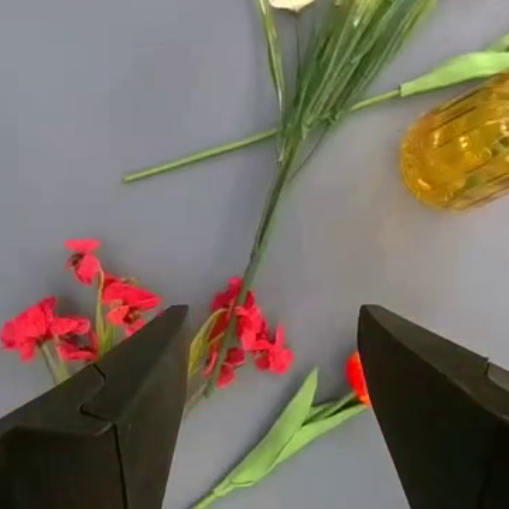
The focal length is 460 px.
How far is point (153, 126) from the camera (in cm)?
28.7
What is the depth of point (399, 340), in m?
0.09
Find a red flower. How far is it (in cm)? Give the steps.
Location: (82, 262)
Edge pixels: (82, 238), (82, 282)
Size in the image = 282 - 238 = 44 px
True size ≈ 2.6 cm
Distance = focal length × true size / size in the image = 460 × 2.6 / 44 = 27.2 cm
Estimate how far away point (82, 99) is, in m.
0.29
